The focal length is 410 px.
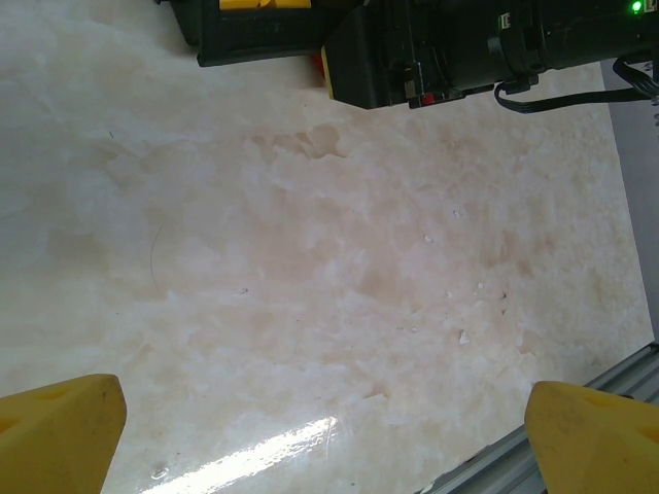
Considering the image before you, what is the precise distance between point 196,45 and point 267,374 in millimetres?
211

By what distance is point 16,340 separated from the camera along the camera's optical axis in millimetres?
187

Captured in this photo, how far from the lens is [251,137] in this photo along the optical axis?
10.72 inches

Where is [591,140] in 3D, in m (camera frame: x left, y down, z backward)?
(-0.397, -0.162, -0.592)

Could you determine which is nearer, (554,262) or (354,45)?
(354,45)

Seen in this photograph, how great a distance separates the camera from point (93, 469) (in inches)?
3.29

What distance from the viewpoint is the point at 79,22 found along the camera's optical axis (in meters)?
0.221

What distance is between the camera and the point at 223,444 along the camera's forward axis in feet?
0.769

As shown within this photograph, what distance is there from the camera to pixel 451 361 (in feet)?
1.161

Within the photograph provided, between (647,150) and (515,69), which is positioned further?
(647,150)

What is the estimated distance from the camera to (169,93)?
244 mm

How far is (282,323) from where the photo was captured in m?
0.267

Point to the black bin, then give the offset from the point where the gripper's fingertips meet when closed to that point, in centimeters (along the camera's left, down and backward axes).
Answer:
(257,41), offset (3.9, -15.7, -14.3)

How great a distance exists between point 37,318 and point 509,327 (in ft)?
1.294

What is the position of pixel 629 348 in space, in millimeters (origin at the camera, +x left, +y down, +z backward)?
(-434, 138, -566)

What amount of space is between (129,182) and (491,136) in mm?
373

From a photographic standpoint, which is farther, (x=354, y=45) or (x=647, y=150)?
(x=647, y=150)

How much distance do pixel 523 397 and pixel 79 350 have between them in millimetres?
399
